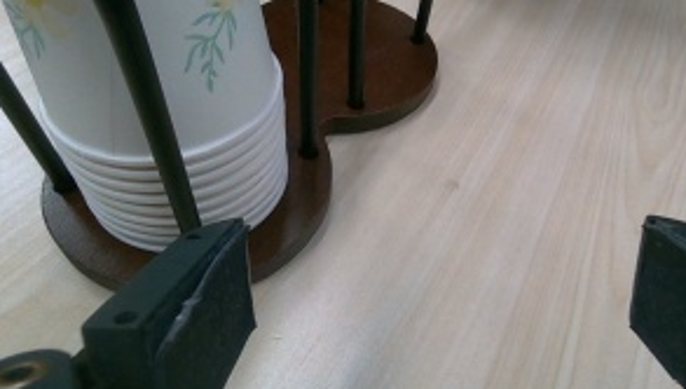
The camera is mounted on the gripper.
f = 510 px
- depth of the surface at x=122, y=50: 10.3 centimetres.
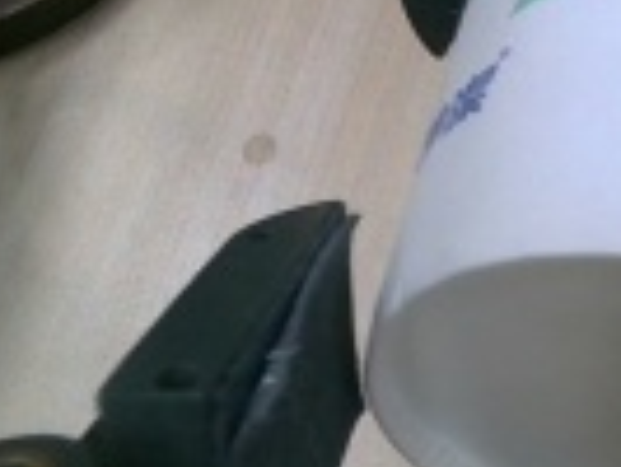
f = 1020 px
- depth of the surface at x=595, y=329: 8.0 centimetres.
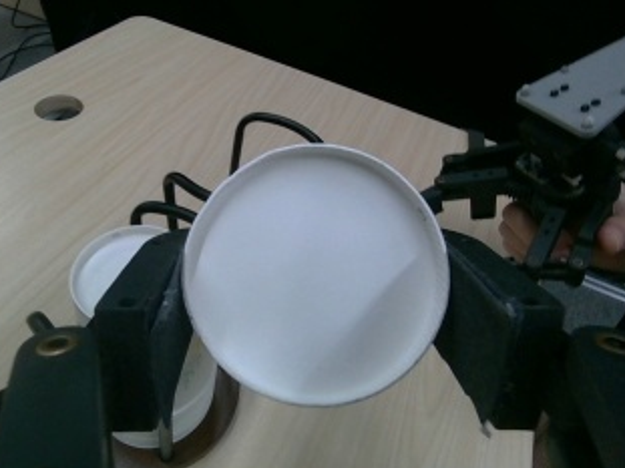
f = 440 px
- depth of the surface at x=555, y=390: 7.3 centimetres.
